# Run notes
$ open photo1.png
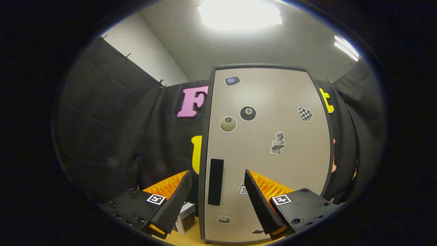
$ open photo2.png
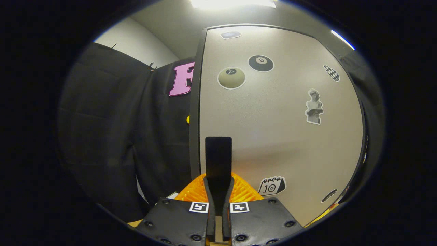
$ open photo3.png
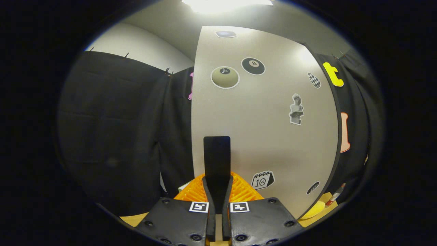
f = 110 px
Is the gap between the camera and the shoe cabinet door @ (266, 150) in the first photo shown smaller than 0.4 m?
Yep.
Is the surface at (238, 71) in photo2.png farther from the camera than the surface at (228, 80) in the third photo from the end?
Nope.
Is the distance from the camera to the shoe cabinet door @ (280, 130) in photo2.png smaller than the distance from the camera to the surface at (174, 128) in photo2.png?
Yep.
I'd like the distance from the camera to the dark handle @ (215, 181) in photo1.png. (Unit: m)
0.241
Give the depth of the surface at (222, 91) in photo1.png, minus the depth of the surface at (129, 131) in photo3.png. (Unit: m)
-0.310
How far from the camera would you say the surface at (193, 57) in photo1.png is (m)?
1.689
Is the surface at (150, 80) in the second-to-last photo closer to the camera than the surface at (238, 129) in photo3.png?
Nope.
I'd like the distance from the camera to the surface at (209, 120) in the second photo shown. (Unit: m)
0.167
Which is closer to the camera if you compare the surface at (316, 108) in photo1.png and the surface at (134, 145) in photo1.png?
surface at (316, 108) in photo1.png
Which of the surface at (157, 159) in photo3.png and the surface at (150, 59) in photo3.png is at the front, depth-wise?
surface at (157, 159) in photo3.png
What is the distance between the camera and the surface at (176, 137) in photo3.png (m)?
0.855
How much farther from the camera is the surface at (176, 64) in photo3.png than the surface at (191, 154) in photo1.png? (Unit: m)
0.869
